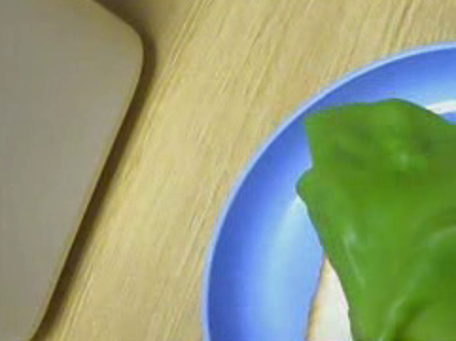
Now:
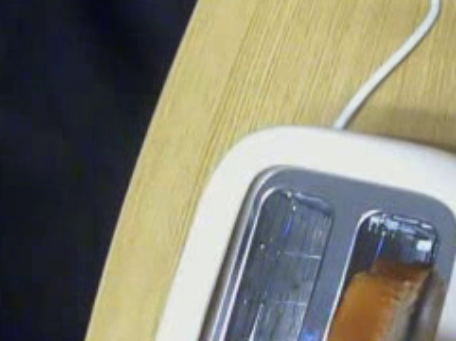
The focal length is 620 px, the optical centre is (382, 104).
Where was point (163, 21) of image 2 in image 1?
out of view
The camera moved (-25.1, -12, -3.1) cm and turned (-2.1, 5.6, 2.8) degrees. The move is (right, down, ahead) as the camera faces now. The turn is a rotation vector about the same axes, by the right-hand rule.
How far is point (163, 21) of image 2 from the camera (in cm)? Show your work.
In image 1: out of view, so can't triangulate
Depth by eye ~ 88.0 cm
